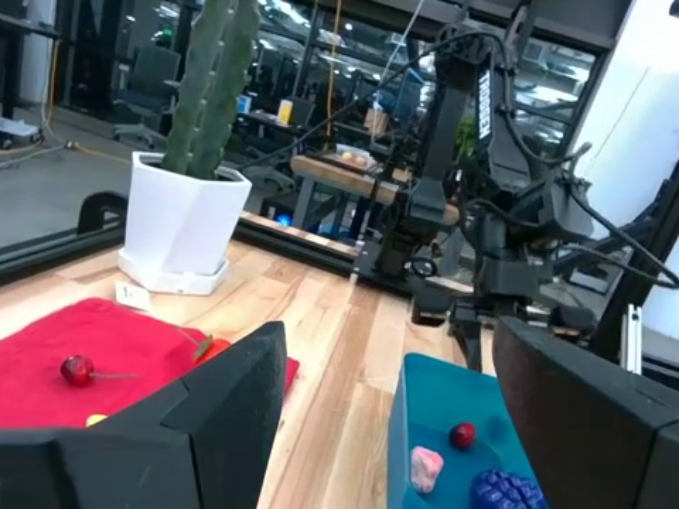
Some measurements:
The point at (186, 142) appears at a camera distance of 52.6 centimetres.
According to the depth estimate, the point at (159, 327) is 45.9 centimetres from the camera.
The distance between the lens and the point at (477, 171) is 55.0 centimetres.
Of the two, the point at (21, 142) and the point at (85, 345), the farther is the point at (21, 142).
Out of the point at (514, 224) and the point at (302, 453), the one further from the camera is the point at (514, 224).
